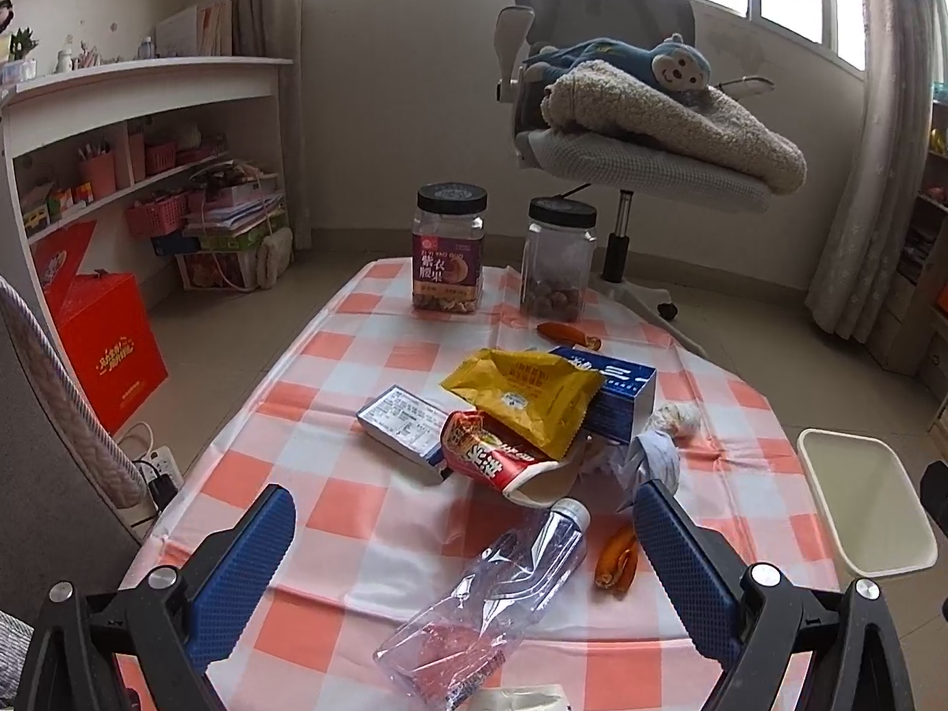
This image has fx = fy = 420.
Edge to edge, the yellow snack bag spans 69 mm.
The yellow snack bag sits 343 mm from the camera.
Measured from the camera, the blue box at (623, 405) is 303 mm away.
